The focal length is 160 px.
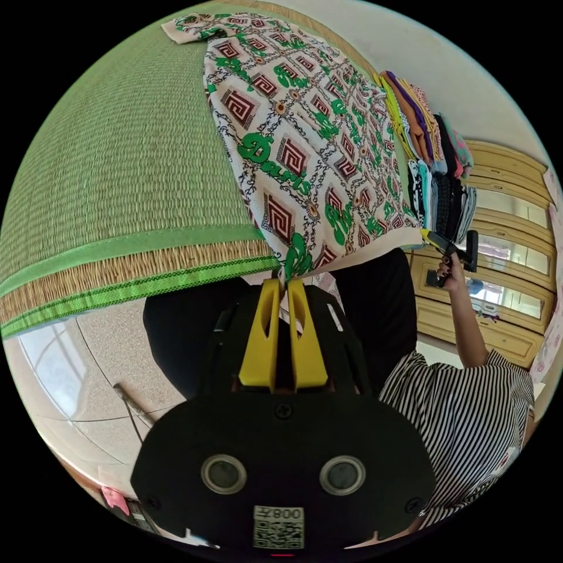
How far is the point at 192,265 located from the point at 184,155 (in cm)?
9.7

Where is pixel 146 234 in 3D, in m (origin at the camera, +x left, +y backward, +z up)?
(0.103, -0.094, 0.039)

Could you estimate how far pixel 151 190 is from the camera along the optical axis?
0.289 feet

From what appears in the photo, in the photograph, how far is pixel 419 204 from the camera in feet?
1.698

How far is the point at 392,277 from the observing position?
15.21 inches

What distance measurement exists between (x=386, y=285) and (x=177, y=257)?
44.2cm

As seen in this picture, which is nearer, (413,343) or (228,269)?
(228,269)

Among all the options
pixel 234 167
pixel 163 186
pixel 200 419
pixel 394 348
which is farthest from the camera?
pixel 394 348

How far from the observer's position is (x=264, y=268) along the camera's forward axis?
0.544 feet

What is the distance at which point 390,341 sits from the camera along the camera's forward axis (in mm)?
360

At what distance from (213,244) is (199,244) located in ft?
0.042

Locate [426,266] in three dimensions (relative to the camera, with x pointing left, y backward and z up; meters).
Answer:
(-1.196, -1.084, 0.176)

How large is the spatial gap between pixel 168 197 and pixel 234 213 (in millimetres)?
60

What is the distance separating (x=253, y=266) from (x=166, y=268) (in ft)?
0.258

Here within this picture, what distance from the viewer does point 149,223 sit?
3.67 inches

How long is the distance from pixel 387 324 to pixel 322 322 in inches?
15.08

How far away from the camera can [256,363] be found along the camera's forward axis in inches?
2.69

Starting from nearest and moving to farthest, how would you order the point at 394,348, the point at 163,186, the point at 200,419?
the point at 200,419 < the point at 163,186 < the point at 394,348

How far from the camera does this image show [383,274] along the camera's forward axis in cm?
38.9

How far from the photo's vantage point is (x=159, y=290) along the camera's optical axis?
109 mm

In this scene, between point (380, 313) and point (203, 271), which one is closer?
point (203, 271)

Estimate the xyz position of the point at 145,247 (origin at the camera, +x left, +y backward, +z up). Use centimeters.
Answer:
(10.4, -9.6, 3.0)

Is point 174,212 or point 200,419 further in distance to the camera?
point 174,212
